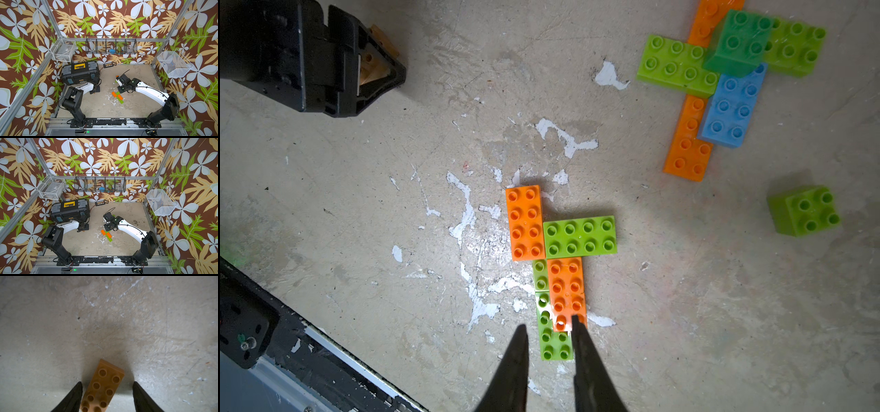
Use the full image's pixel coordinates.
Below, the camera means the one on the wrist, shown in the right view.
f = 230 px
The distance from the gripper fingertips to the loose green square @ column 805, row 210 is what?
8.8 inches

